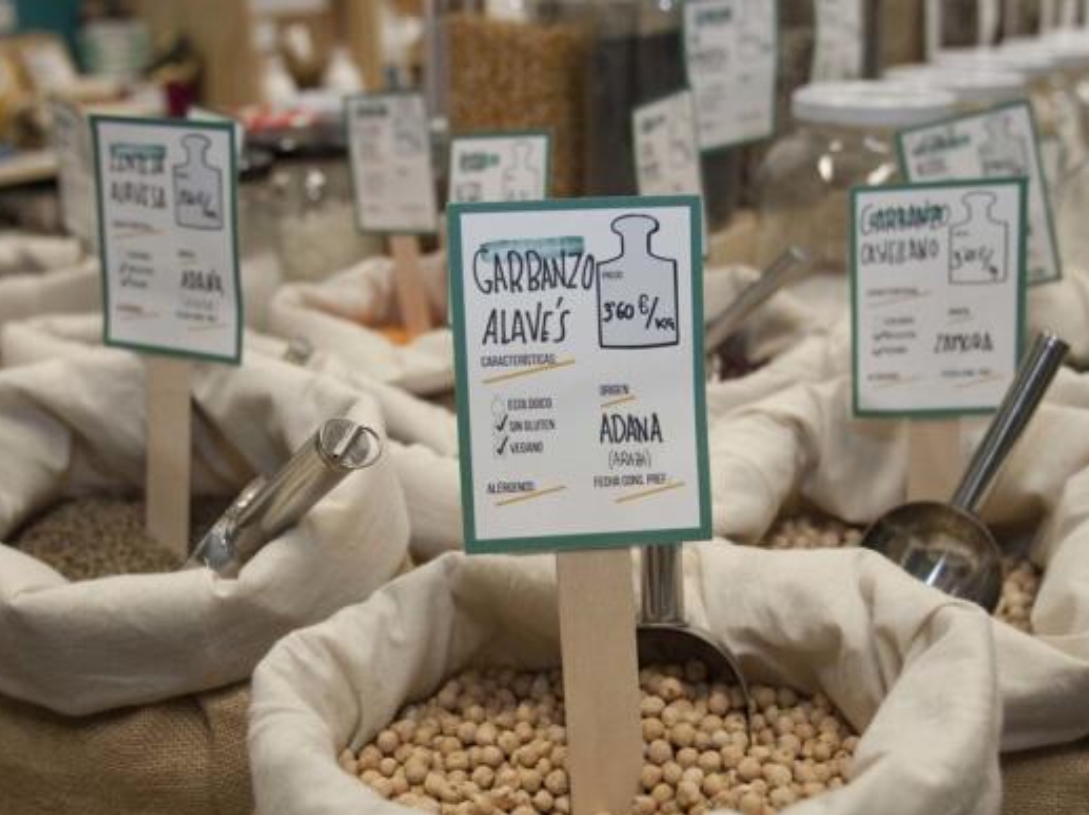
Q1. Which is more close to camera, the point at <683, 295> or the metal scoop in sack at <957, 521>?
A1. The point at <683, 295>, I think.

Q2. Which is more close to camera, the glass jar at <835, 163> or the price sign card at <580, 371>?
A2. The price sign card, I think.

Q3. If I'm looking through this camera, how far away is the burlap sack at <1075, 597>?
A3. It's roughly 110.3 cm from the lens.

Q4. Say the depth of the point at <582, 422>.
A4. The camera is 98.5 cm from the point at <582, 422>.

Q5. how far the glass jar at <835, 163> from the burlap sack at <1075, 597>
A5. roughly 83.6 cm

Q6. please estimate depth for the wooden sign stake at <599, 681>
A6. Approximately 104.0 cm.

